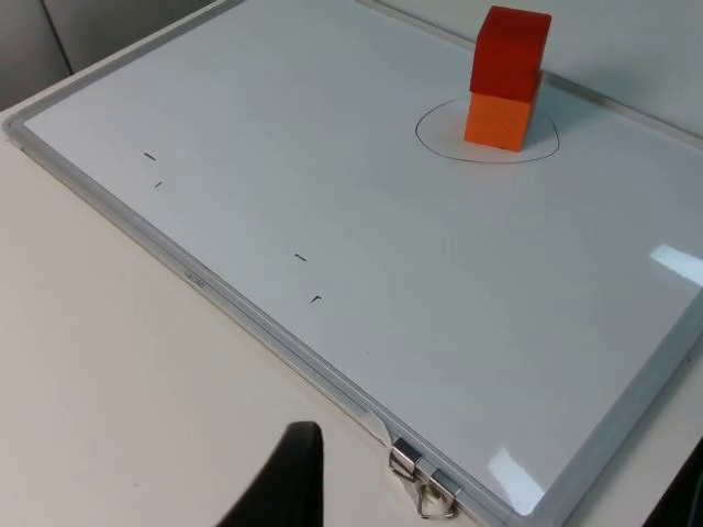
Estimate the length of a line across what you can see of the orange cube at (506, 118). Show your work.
True span: about 4.9 cm
Edge pixels: (469, 112), (529, 123)
Span in the image = sqrt((529 - 469)^2 + (123 - 112)^2) = 61 px
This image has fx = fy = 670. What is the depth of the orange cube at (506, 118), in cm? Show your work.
Distance from the camera = focal length * true span / span in the image = 670 * 4.9 / 61 = 53.8 cm
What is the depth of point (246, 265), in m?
0.512
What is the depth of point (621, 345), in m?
0.454
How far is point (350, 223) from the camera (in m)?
0.534
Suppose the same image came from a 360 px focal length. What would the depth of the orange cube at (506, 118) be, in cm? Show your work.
Distance from the camera = focal length * true span / span in the image = 360 * 4.9 / 61 = 28.9 cm
